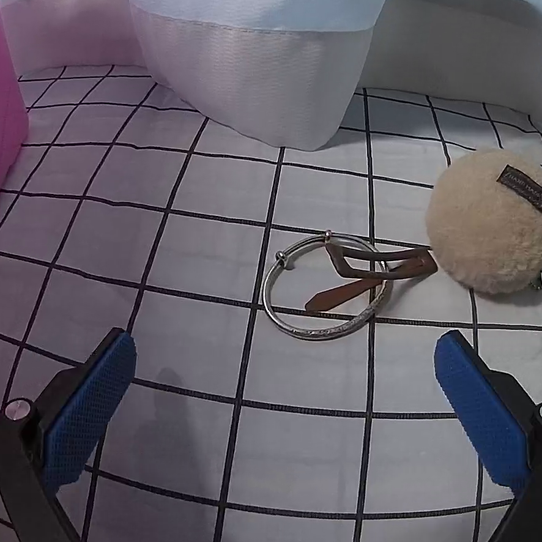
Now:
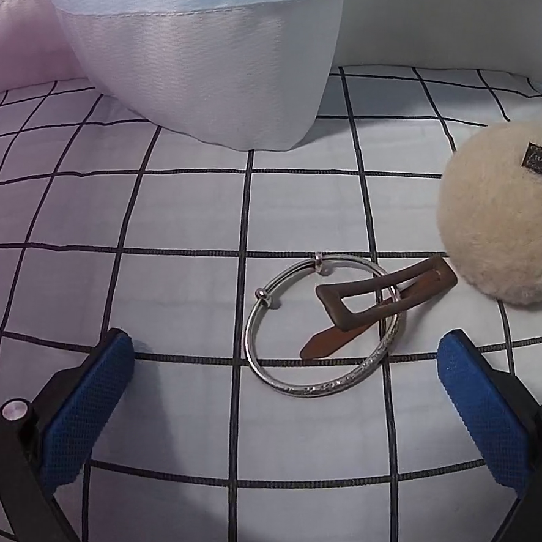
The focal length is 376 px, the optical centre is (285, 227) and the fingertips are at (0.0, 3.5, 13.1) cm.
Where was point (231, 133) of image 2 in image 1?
[268, 131]
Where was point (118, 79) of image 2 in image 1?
[179, 74]
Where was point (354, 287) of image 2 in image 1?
[353, 253]
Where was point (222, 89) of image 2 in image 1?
[266, 95]
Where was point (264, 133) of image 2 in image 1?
[295, 135]
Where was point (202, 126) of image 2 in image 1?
[245, 122]
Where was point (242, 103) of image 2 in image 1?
[280, 108]
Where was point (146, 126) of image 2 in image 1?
[196, 116]
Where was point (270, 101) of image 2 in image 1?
[303, 109]
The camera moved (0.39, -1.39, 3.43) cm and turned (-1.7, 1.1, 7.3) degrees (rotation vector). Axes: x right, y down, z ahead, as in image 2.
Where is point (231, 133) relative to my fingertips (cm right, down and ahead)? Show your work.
Same point in image 1: (268, 131)
Lens distortion: small
Corrected for the turn = (268, 131) rotated by (1.7, -1.1, -7.3) degrees = (248, 122)
Parallax in x = 248 - 231 = 17 px
Pixels from centre = 248 - 285 = -37 px
Depth = (focal length · move right - pixels from centre · move ahead) / parallax = (376 · 0.39 - (-37) · 3.43) / 17 = (146.64 - (-126.91)) / 17 = 273.55 / 17 = 16.1 cm
Right of the camera = (x - centre x) · depth / focal length = (231 - 285) · 16.1 / 376 = -2.3 cm
Down from the camera = (y - centre y) · depth / focal length = (133 - 227) · 16.1 / 376 = -4.0 cm
From the fingertips = (right, down, depth) - fingertips = (-2.3, -4.0, 16.1) - (0.0, 3.5, 13.1) = (-2.3, -7.5, 3.0) cm
Would closing now pinch that exact spot? no
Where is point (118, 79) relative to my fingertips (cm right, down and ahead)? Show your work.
Same point in image 1: (179, 74)
Lens distortion: too large to triangulate
Depth ≈ 15.1 cm
Right of the camera ≈ -7.7 cm
Down from the camera ≈ -6.8 cm
From the fingertips = (right, down, depth) - fingertips = (-7.7, -6.8, 15.1) - (0.0, 3.5, 13.1) = (-7.7, -10.3, 2.0) cm
Would closing now pinch that exact spot? no
